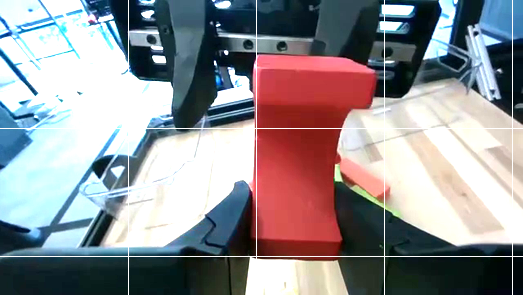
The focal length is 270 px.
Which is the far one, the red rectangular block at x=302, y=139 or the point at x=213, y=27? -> The point at x=213, y=27.
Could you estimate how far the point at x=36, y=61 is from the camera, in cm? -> 343.5cm.
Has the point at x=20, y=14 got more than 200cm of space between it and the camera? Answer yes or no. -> Yes.
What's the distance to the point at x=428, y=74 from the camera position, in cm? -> 58.6cm.
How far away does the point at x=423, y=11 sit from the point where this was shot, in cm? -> 14.2cm.
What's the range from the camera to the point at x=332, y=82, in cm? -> 7.1cm.
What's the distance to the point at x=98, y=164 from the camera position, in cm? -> 56.5cm.
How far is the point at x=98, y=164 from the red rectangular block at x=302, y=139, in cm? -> 60.6cm.
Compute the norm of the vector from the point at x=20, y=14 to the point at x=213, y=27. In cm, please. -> 448.8cm.
